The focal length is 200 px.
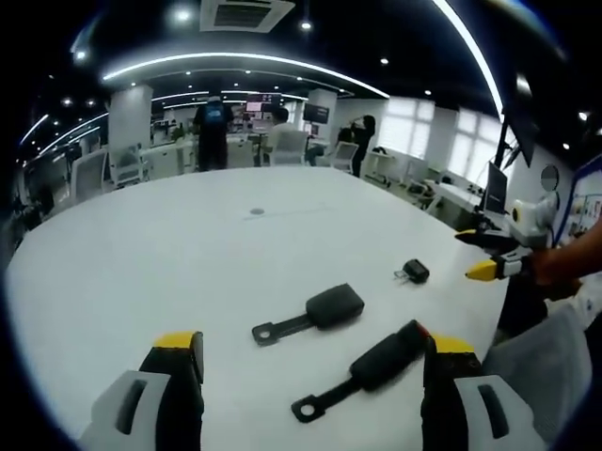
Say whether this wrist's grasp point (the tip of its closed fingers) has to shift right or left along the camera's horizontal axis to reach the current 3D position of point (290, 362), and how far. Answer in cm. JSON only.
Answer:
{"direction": "left", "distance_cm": 2.7}

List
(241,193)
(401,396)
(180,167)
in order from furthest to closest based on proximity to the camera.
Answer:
(180,167), (241,193), (401,396)

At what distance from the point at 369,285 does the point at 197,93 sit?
599.4cm

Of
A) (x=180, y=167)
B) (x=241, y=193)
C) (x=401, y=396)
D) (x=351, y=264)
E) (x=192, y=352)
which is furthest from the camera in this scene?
(x=180, y=167)

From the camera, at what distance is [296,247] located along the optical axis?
1.352 ft

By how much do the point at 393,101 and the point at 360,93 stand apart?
1.073m

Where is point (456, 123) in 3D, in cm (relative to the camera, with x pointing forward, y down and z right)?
(305.0, -272.2, 336.1)

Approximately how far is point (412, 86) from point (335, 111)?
2.857 meters

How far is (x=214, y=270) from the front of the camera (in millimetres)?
313

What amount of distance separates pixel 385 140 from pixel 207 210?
17.596ft

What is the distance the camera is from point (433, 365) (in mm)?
66

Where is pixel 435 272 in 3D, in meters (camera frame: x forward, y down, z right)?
(0.406, 0.074, 0.300)

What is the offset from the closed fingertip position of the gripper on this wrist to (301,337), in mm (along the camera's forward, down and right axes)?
(121, 65, -15)

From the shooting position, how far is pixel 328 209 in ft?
2.047

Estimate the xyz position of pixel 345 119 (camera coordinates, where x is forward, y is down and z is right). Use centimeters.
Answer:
(540.4, -386.7, 112.1)

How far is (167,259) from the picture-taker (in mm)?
307

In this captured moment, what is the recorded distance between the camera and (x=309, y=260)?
1.245 ft

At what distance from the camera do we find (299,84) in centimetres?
447.0

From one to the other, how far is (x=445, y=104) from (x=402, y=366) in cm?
543.2

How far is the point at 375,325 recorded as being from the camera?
267 mm

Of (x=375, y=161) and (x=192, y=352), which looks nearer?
(x=192, y=352)

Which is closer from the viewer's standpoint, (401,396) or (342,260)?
(401,396)

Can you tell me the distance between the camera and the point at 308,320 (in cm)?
25.5

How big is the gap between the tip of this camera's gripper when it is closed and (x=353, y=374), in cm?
12.6

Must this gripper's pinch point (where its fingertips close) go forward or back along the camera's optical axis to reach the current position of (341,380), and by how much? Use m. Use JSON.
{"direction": "forward", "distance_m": 0.075}

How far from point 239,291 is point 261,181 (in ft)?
1.962

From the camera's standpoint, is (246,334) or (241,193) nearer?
(246,334)
